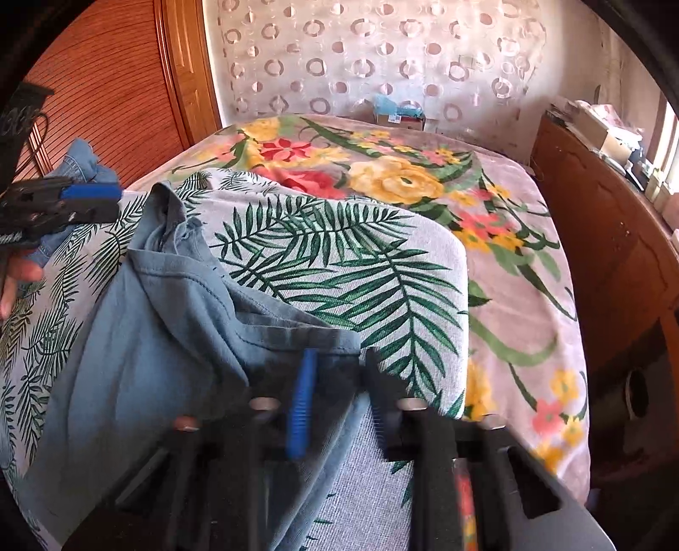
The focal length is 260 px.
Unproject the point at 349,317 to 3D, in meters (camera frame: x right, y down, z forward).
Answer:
(0.007, 0.016, 0.152)

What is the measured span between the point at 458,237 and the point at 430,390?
1.793 feet

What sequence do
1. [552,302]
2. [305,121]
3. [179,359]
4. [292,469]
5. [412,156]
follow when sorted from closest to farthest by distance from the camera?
1. [292,469]
2. [179,359]
3. [552,302]
4. [412,156]
5. [305,121]

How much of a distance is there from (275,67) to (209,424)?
2095mm

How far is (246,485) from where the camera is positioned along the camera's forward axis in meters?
0.044

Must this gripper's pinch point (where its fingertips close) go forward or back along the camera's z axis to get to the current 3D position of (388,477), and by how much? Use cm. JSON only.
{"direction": "back", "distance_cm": 3.2}

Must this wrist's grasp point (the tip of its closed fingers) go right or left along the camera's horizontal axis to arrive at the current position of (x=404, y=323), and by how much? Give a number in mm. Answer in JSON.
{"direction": "right", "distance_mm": 38}

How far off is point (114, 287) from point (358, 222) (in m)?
0.192

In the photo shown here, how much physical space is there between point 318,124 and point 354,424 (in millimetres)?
1197

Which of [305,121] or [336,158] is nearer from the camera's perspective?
[336,158]

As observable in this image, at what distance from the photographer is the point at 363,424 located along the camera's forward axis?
11.4cm

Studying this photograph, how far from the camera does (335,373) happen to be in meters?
0.118

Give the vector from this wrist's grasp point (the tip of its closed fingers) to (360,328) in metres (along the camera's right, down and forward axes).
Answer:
(0.012, -0.014, 0.018)

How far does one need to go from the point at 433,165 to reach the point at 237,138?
804 millimetres

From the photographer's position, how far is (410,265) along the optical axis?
17.5cm

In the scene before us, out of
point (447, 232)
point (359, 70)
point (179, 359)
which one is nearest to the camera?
point (179, 359)

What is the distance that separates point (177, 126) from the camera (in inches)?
35.12

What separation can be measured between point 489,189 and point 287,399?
0.898 metres

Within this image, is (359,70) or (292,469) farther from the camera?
(359,70)

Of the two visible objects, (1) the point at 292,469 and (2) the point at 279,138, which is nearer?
(1) the point at 292,469

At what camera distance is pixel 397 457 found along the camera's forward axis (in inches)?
2.52

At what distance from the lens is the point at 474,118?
1.259 m

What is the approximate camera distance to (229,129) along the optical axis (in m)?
1.014

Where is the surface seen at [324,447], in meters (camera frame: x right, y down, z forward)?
(-0.006, 0.071, 0.102)

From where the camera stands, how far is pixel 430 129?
1441mm

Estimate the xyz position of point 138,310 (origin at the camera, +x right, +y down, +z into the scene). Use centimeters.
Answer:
(-12.6, 1.4, 13.1)

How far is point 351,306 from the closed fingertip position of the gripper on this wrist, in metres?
0.039
